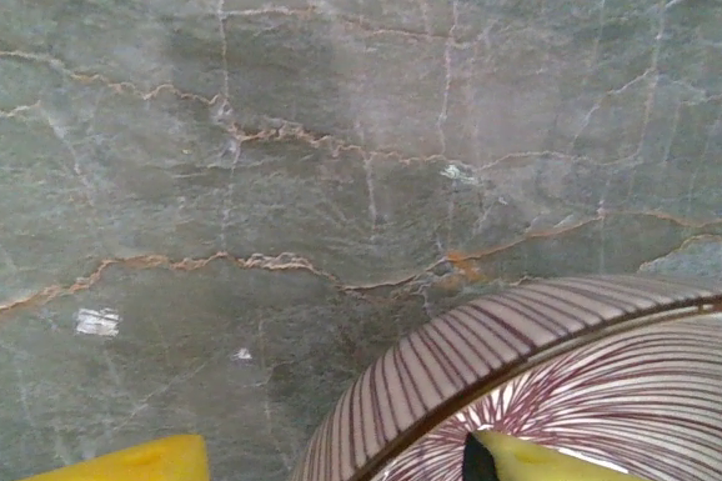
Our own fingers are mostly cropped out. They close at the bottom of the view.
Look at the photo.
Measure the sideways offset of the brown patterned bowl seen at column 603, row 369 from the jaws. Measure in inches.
2.3 inches to the right.
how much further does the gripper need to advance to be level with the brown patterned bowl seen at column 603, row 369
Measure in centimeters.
About 1.9 centimeters.
